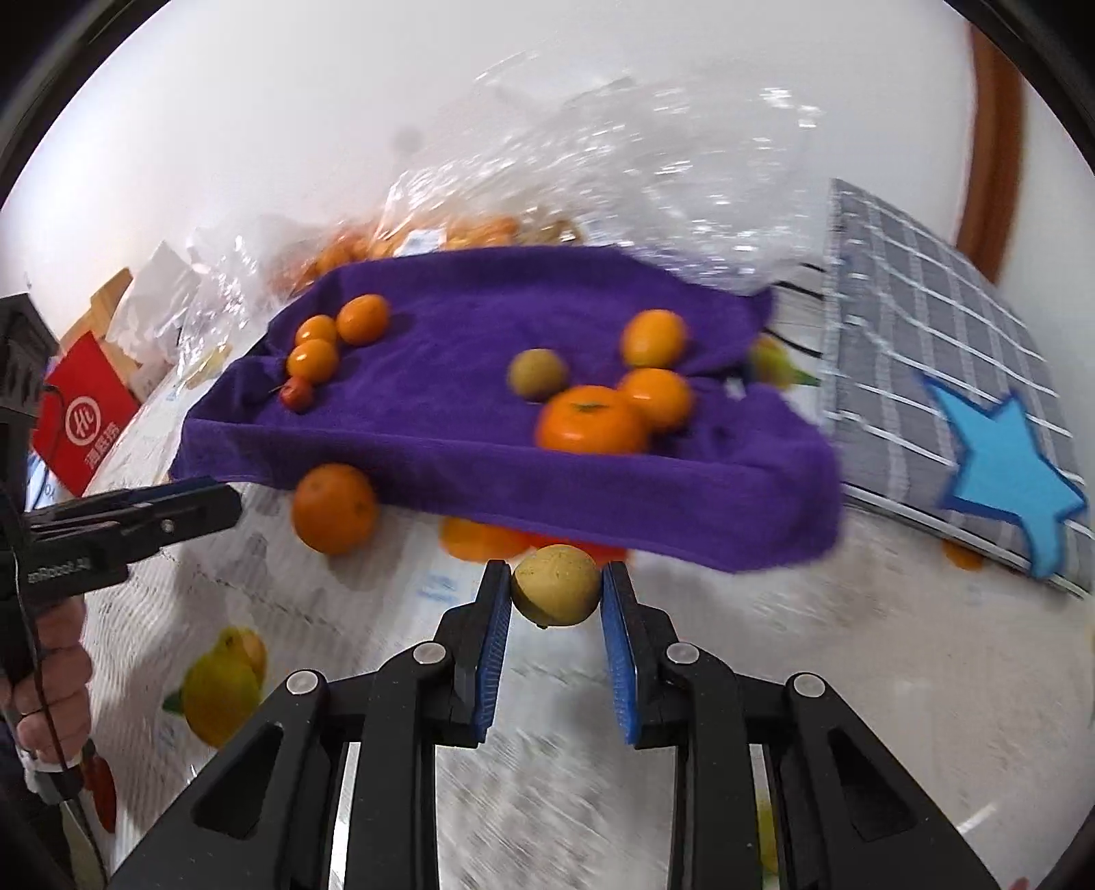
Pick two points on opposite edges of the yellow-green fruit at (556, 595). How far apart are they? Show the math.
True size ≈ 2.2 cm
Opposite edges: (556, 544), (556, 626)
Apparent size = 626 - 544 = 82 px
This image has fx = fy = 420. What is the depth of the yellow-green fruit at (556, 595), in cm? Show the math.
Depth = focal length × true size / apparent size = 420 × 2.2 / 82 = 11.3 cm
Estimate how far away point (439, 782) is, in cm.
10.9
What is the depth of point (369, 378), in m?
0.248
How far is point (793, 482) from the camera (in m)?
0.134
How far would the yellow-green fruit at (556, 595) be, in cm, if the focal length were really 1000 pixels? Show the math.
Depth = focal length × true size / apparent size = 1000 × 2.2 / 82 = 26.8 cm
